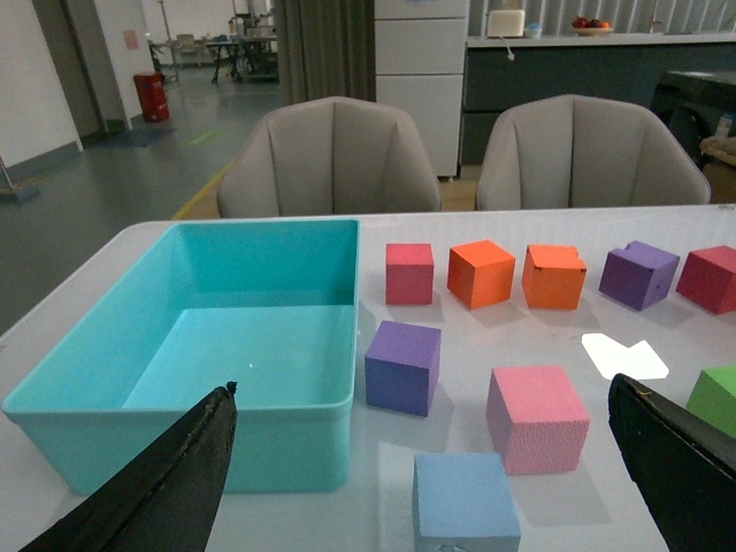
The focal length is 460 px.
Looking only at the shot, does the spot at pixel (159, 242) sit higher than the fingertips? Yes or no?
Yes

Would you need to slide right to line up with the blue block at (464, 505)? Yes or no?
Yes

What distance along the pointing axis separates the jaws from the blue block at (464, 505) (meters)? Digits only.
0.10

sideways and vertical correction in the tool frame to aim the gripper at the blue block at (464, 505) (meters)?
0.05 to the right, then 0.19 down

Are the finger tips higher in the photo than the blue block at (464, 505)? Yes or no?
Yes

